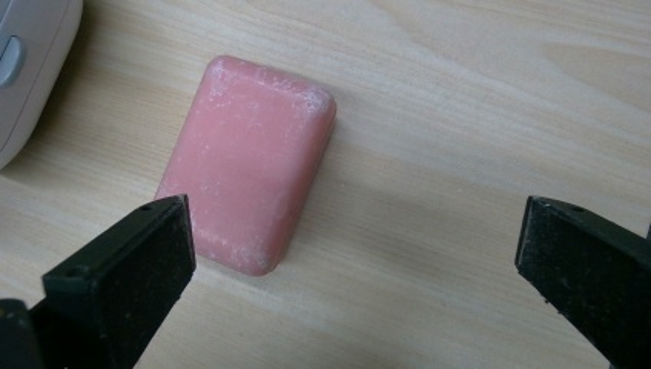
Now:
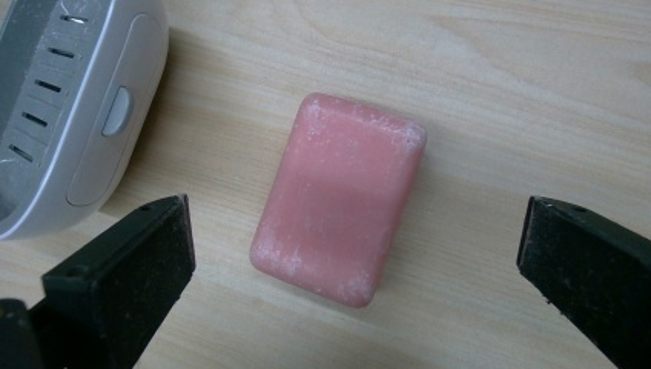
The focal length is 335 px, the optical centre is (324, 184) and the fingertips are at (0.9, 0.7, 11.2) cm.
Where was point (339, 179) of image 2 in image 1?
[239, 141]
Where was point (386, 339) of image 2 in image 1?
[293, 312]
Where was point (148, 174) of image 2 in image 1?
[60, 139]
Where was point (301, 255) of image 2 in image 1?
[196, 219]
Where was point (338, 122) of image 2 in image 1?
[240, 84]
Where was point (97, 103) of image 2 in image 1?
out of view
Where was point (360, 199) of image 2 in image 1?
[257, 162]
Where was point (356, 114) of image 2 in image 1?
[259, 76]
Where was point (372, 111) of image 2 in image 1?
[276, 74]
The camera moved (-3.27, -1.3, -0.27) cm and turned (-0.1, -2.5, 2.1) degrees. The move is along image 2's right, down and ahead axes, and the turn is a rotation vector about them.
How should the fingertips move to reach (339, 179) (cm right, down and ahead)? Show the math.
Match in image 1: (239, 141)
Lens distortion: small
With the camera's turn undone = (239, 141) rotated by (0.1, 2.5, -2.1) degrees = (253, 144)
Parallax in x = 253 − 339 = -86 px
Pixels from centre = 253 − 324 = -71 px
Depth = (focal length × move right − pixels from centre × move ahead) ÷ parallax = (335 × (-3.27) − (-71) × (-0.27)) ÷ (-86) = (-1095.45 − 19.17) ÷ (-86) = -1114.62 ÷ (-86) = 13.0 cm
Right of the camera = (x − centre x) × depth ÷ focal length = (339 − 324) × 13.0 ÷ 335 = 0.6 cm
Down from the camera = (y − centre y) × depth ÷ focal length = (179 − 184) × 13.0 ÷ 335 = -0.2 cm
From the fingertips = (right, down, depth) − fingertips = (0.6, -0.2, 13.0) − (0.9, 0.7, 11.2) = (-0.3, -0.9, 1.8) cm
Between the fingers? no
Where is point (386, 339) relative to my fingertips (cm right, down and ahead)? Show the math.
Match in image 1: (293, 312)
Lens distortion: small
With the camera's turn undone = (293, 312) rotated by (0.1, 2.5, -2.1) degrees = (312, 312)
Parallax in x = 312 − 386 = -74 px
Pixels from centre = 312 − 324 = -12 px
Depth = (focal length × move right − pixels from centre × move ahead) ÷ parallax = (335 × (-3.27) − (-12) × (-0.27)) ÷ (-74) = (-1095.45 − 3.24) ÷ (-74) = -1098.69 ÷ (-74) = 14.8 cm
Right of the camera = (x − centre x) × depth ÷ focal length = (386 − 324) × 14.8 ÷ 335 = 2.7 cm
Down from the camera = (y − centre y) × depth ÷ focal length = (339 − 184) × 14.8 ÷ 335 = 6.8 cm
From the fingertips = (right, down, depth) − fingertips = (2.7, 6.8, 14.8) − (0.9, 0.7, 11.2) = (1.8, 6.1, 3.6) cm
Between the fingers? no
